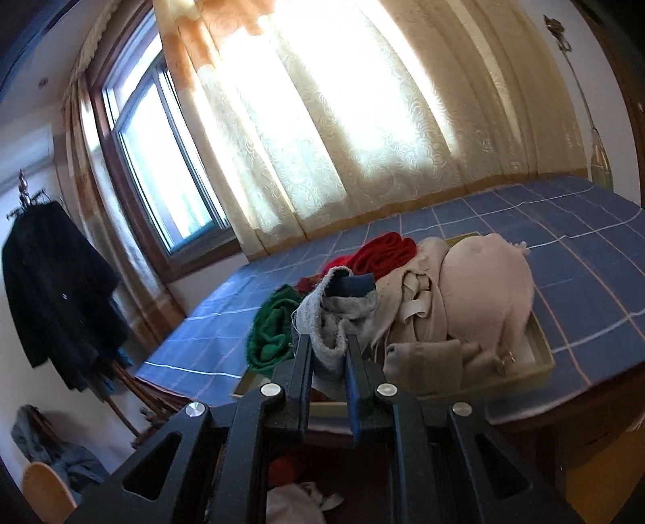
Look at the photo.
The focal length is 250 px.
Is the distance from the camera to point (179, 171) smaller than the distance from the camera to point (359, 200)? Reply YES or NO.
NO

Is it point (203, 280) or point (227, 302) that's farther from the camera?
point (203, 280)

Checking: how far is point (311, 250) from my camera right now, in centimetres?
67.7 centimetres

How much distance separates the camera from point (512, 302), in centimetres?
16.5 centimetres

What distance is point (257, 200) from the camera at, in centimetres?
74.1 centimetres

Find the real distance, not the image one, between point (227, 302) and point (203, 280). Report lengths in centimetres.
61.2 centimetres

